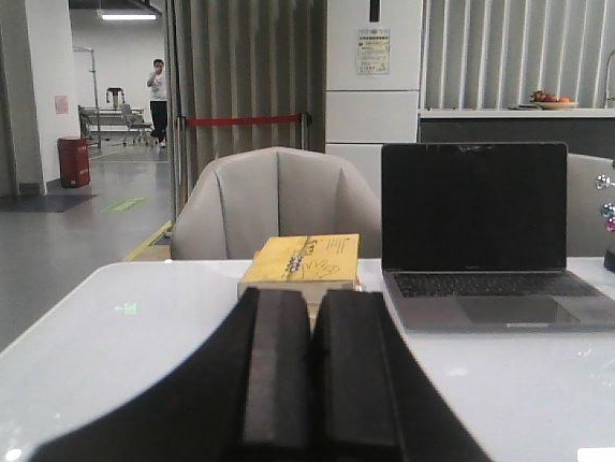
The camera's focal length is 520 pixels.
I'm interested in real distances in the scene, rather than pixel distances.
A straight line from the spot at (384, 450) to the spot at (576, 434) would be 18.7 inches long.
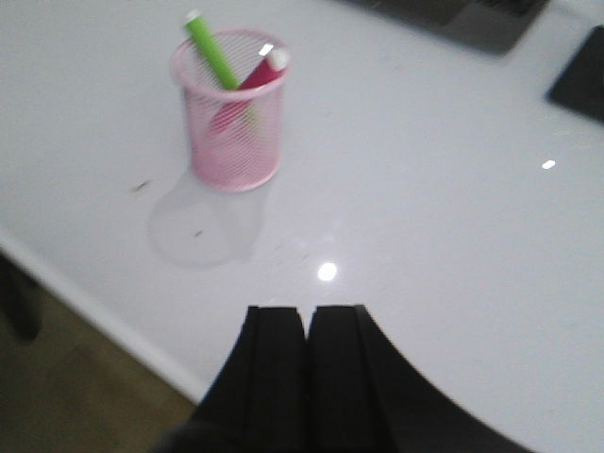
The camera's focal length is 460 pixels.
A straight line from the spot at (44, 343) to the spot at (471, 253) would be 44.2 inches long.
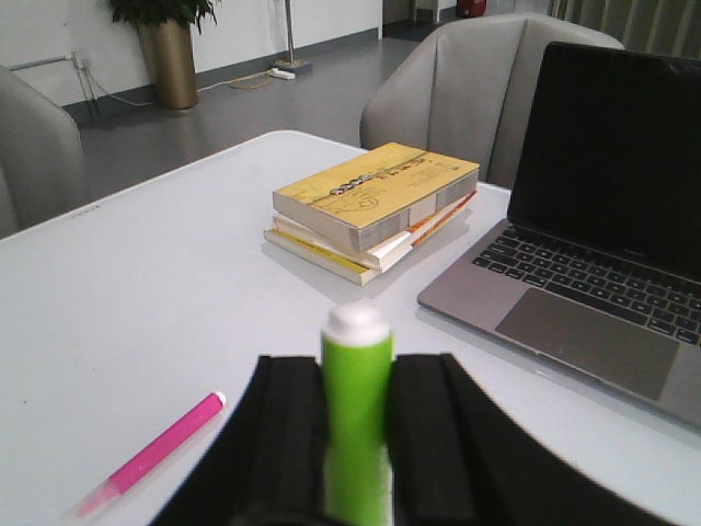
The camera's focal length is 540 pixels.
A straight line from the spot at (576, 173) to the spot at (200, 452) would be 18.8 inches long.
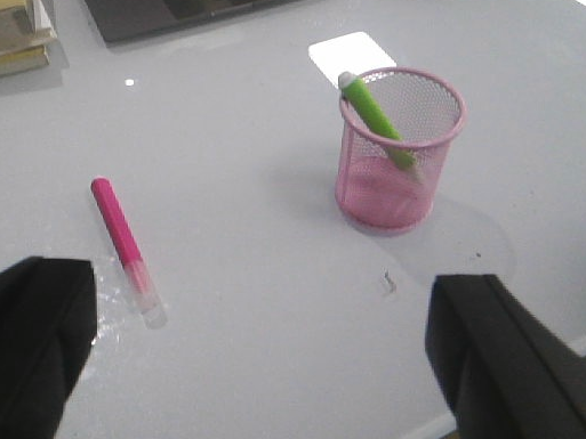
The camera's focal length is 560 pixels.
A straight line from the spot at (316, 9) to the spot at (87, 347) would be 24.6 inches long.
